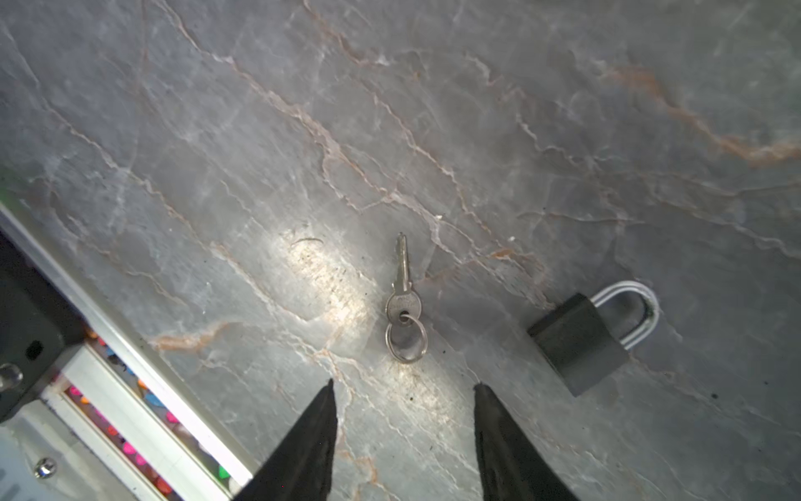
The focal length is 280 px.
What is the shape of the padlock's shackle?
A curved U shape.
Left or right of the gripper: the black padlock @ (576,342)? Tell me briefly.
Measured against the claw, the black padlock @ (576,342) lies right.
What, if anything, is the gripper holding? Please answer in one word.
Nothing
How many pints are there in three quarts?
There are six pints in three quarts.
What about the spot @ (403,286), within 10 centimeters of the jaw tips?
Yep.
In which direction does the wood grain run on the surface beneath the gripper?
It is veined stone-like, not wood-grained.
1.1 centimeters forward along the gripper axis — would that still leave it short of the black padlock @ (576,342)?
Yep.
